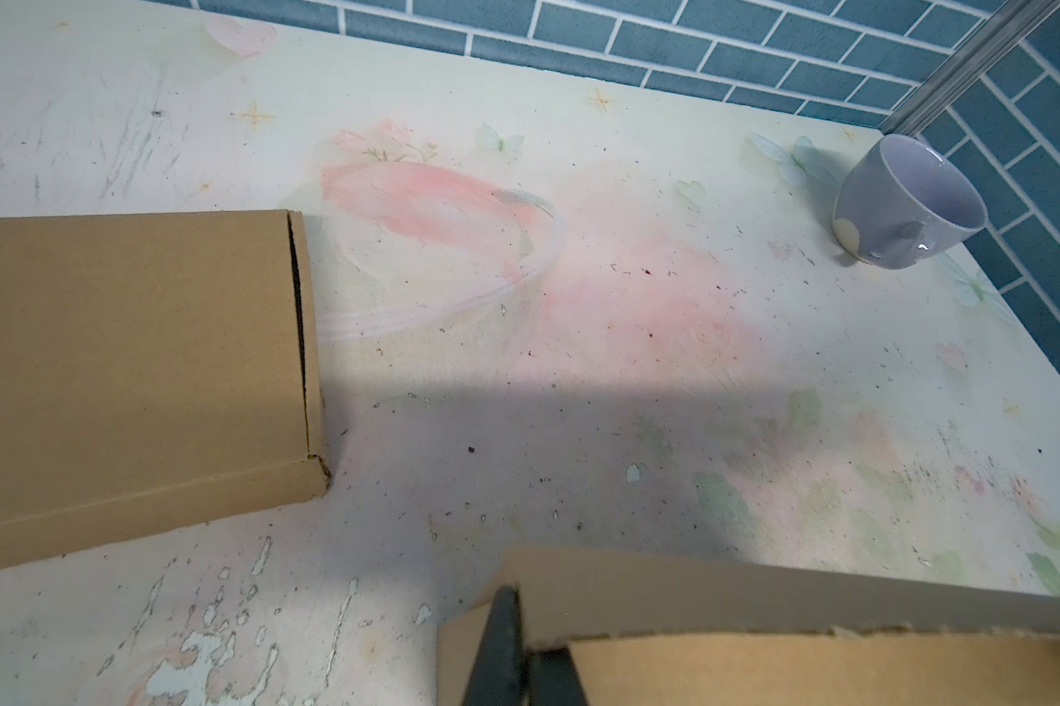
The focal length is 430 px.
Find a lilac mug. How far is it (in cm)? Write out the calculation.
Position in the image: (909, 208)
Edges: (857, 257), (951, 163)
Apparent span = √((951 - 857)² + (257 - 163)²) = 133 px
Physical span ≈ 13.1 cm
Depth = focal length × physical span / apparent span = 430 × 13.1 / 133 = 42.4 cm
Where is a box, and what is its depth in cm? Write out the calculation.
Position in the image: (118, 377)
Edges: (111, 216), (121, 539)
Apparent span = √((121 - 111)² + (539 - 216)²) = 323 px
Physical span ≈ 14.9 cm
Depth = focal length × physical span / apparent span = 430 × 14.9 / 323 = 19.8 cm
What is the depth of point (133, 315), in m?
0.207
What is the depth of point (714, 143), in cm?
49.1
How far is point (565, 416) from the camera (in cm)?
29.0
